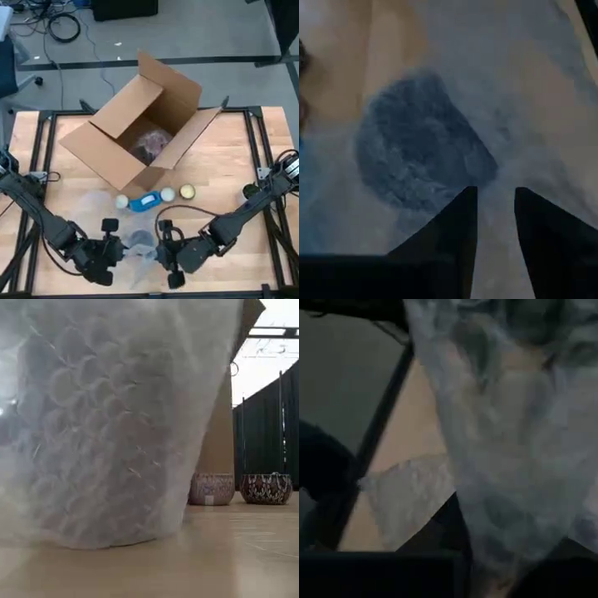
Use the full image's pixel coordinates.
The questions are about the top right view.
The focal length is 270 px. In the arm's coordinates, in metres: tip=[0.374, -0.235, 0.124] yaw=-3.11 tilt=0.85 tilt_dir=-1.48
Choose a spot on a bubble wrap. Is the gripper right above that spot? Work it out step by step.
Bubble wrap: at (552, 142)
Where the gripper would land: (492, 247)
Error right in the image ≈ 0.057 m
Error up in the image ≈ 0.087 m
Image right, in the arm's axes = (cos(yaw), sin(yaw)) = (cos(-3.11), sin(-3.11)) = (-1.000, -0.032)
Image up, in the arm's axes = (-sin(yaw), cos(yaw)) = (0.032, -1.000)
Move = error right × image right + error up × image up = 0.057 × (-1.000, -0.032) + 0.087 × (0.032, -1.000) = (-0.054, -0.089) m
Target = tip + move = (0.374, -0.235) + (-0.054, -0.089) = (0.320, -0.324) m
Distance to move = √((-0.054)² + (-0.089)²) = 0.104 m
Lined up (within 0.02 m)? 0.104 ≥ 0.02, so no
